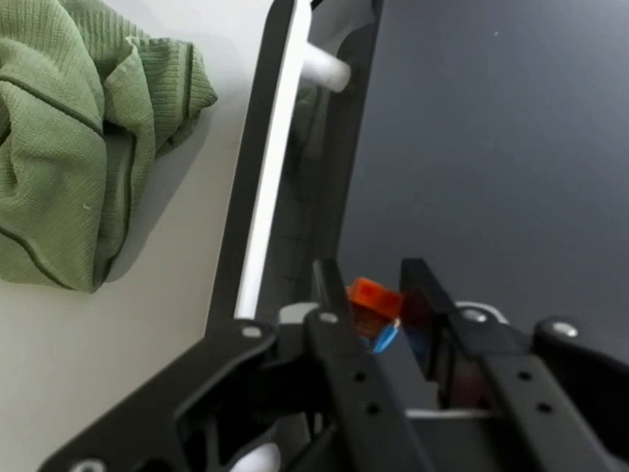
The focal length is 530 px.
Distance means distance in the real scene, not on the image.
Q: Distance of the spot at (321,35) relative to the spot at (368,85)?
A: 3.2 inches
Q: camera distance: the spot at (60,307) less than the spot at (321,35)?
A: No
Q: From where this photo was taken, how far away is the spot at (368,85)?
A: 8.0 inches
Q: How far does the spot at (628,119) sit from the spot at (510,320)?
A: 4.0 inches
Q: How much further away from here is the spot at (628,119) than the spot at (533,359)?
A: 5.1 inches
